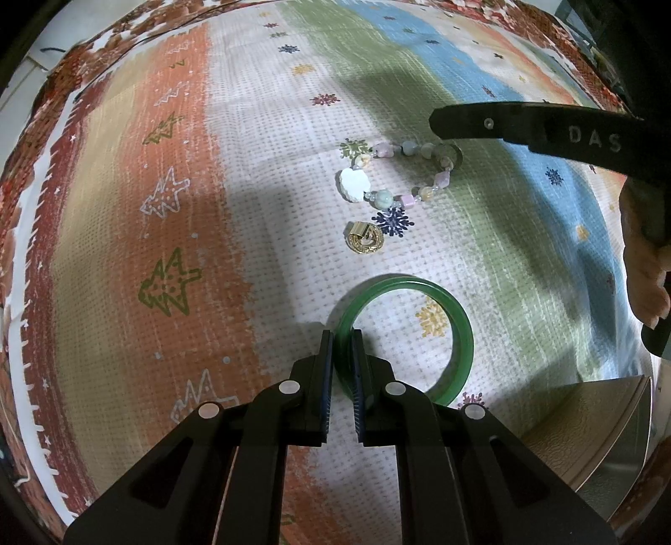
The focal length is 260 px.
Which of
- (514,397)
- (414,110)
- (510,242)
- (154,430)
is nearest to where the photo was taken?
(154,430)

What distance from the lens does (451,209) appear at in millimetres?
149

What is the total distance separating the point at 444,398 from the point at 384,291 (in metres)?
0.067

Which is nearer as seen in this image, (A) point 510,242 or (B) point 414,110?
(A) point 510,242

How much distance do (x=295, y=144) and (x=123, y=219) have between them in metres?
0.133

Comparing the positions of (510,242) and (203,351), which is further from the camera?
(510,242)

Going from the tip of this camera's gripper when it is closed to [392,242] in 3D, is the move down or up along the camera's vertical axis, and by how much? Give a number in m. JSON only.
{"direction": "up", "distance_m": 0.054}

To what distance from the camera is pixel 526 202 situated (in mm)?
160

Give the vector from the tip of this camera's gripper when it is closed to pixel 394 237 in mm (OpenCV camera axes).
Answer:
(30, -57, 10)

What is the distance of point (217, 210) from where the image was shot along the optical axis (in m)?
0.136

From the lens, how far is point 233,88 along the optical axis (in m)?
0.168

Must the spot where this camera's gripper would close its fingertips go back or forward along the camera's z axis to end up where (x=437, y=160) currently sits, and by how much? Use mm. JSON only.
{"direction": "forward", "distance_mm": 29}

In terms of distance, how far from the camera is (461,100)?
0.615ft

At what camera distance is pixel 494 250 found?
14.5 centimetres

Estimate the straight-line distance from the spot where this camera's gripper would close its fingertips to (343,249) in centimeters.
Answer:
5.0

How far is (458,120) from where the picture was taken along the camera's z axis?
10.5cm

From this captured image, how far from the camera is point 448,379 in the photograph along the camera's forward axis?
12.1cm

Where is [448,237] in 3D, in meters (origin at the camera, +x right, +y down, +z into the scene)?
(0.065, -0.024, 0.143)

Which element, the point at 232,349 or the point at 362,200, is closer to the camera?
the point at 232,349

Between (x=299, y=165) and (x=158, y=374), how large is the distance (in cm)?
14.7

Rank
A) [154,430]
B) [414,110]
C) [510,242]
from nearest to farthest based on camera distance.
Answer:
1. [154,430]
2. [510,242]
3. [414,110]

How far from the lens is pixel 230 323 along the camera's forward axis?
0.390 feet

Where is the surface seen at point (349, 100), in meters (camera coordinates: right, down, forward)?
(0.008, -0.141, 0.171)

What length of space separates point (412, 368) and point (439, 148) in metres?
0.151

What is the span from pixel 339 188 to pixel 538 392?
188 millimetres

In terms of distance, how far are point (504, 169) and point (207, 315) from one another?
23.4 cm

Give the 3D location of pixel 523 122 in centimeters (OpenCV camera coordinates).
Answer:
(7.1, -6.0, 6.7)
